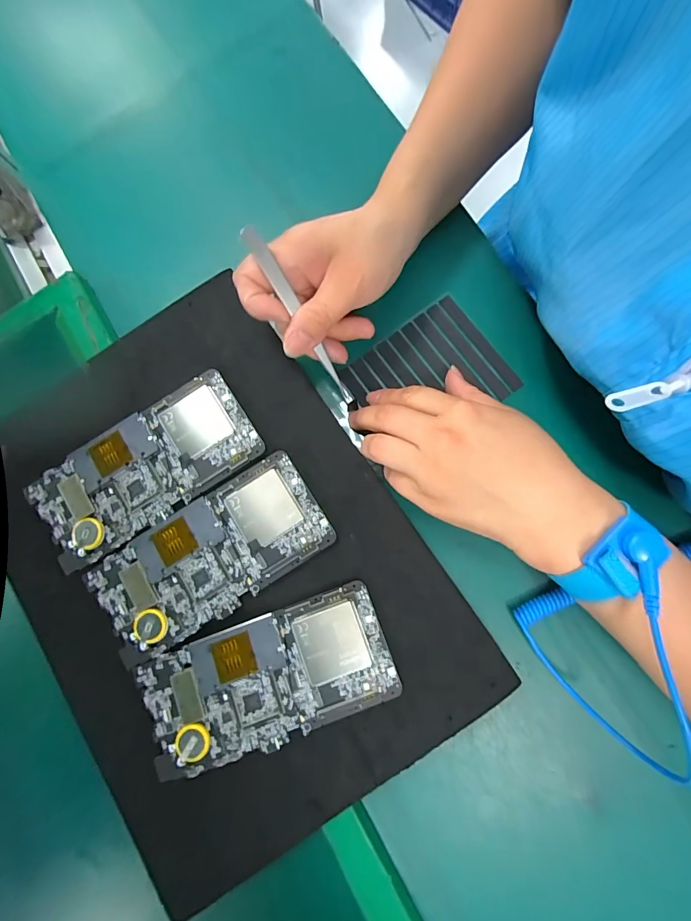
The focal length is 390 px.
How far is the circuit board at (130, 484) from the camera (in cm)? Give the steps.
Edge pixels: (49, 527), (242, 407)
Physical span ≈ 15.3 cm
Span in the image = √((242 - 49)² + (527 - 407)²) = 227 px
Distance from the camera = focal length · physical span / span in the image = 390 · 15.3 / 227 = 26.3 cm
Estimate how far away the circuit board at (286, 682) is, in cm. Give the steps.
Edge pixels: (154, 726), (386, 640)
Physical span ≈ 15.3 cm
Span in the image = √((386 - 154)² + (726 - 640)²) = 247 px
Distance from the camera = focal length · physical span / span in the image = 390 · 15.3 / 247 = 24.2 cm
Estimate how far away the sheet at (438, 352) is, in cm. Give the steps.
Edge pixels: (359, 404), (473, 323)
Physical span ≈ 10.7 cm
Span in the image = √((473 - 359)² + (404 - 323)²) = 140 px
Distance from the camera = focal length · physical span / span in the image = 390 · 10.7 / 140 = 29.8 cm
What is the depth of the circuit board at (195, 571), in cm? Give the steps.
Edge pixels: (112, 625), (315, 499)
Physical span ≈ 15.7 cm
Span in the image = √((315 - 112)² + (625 - 499)²) = 239 px
Distance from the camera = focal length · physical span / span in the image = 390 · 15.7 / 239 = 25.6 cm
